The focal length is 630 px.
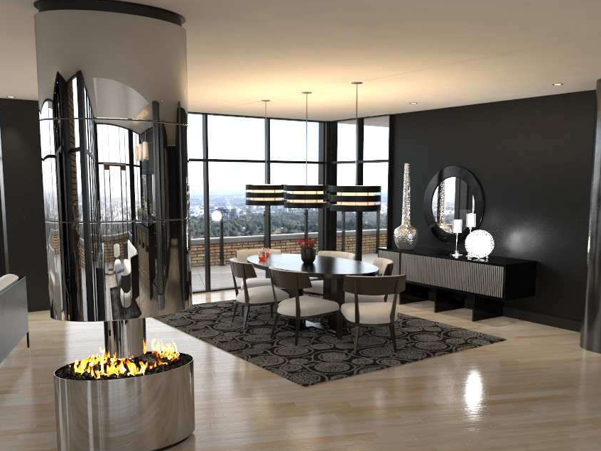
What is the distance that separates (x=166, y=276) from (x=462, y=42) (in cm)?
272

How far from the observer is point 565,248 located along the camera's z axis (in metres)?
7.30

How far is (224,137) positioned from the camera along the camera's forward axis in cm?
983

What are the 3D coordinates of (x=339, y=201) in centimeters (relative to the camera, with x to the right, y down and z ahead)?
(41, -24, 647)

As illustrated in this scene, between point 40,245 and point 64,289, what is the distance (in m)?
5.00

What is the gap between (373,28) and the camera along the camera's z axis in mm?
4278

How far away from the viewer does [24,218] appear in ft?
26.8

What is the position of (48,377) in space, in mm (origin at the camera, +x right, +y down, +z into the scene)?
(-2225, 1343, 5490)

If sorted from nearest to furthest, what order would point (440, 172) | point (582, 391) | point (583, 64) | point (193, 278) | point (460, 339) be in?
1. point (582, 391)
2. point (583, 64)
3. point (460, 339)
4. point (440, 172)
5. point (193, 278)

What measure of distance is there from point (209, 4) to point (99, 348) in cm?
228

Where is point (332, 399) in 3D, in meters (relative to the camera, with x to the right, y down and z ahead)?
(0.25, 1.39, 4.92)

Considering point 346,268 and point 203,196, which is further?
point 203,196

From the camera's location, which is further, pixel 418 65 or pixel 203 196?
pixel 203 196

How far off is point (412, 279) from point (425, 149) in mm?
1925

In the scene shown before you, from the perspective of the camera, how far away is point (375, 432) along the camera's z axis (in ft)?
14.0

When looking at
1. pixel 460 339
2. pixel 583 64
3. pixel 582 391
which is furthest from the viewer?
pixel 460 339

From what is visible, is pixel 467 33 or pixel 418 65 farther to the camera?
pixel 418 65

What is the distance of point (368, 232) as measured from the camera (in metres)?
10.2

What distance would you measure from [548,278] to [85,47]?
594cm

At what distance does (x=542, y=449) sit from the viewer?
3970 mm

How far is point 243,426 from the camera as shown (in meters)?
4.37

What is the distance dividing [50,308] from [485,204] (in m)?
5.98

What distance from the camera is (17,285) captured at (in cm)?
607
